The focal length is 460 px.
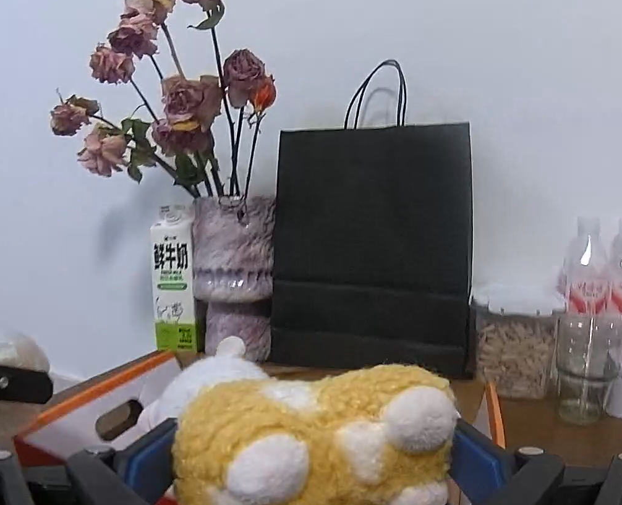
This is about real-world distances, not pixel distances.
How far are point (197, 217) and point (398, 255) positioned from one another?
0.290 meters

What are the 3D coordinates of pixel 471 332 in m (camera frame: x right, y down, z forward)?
(0.194, 0.093, 0.526)

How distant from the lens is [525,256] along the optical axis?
590mm

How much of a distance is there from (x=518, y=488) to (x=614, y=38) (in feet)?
2.261

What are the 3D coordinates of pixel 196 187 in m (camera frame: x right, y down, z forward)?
(-0.170, -0.099, 0.670)

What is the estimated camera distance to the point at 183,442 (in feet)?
0.357

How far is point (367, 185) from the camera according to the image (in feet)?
1.837

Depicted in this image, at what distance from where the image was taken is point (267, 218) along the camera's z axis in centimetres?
64.2

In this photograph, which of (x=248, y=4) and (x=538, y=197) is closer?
(x=538, y=197)

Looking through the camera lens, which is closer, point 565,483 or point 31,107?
point 565,483

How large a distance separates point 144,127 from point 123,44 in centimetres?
17.4

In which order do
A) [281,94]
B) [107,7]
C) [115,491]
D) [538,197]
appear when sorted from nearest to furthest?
[115,491] → [538,197] → [281,94] → [107,7]

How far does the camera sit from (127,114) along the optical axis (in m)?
0.835

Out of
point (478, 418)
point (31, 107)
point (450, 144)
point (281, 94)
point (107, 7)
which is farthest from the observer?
point (31, 107)

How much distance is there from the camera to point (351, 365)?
57.2 centimetres

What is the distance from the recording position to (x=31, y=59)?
0.957m

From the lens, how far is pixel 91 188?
0.894 meters

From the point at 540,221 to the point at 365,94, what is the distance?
0.310 m

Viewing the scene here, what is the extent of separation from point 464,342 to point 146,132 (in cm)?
55.2

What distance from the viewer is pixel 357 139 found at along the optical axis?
1.854 feet

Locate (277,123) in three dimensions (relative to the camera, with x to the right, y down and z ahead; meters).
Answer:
(-0.052, -0.205, 0.711)

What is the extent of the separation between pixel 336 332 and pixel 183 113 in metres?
0.337

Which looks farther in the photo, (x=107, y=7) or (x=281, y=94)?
(x=107, y=7)
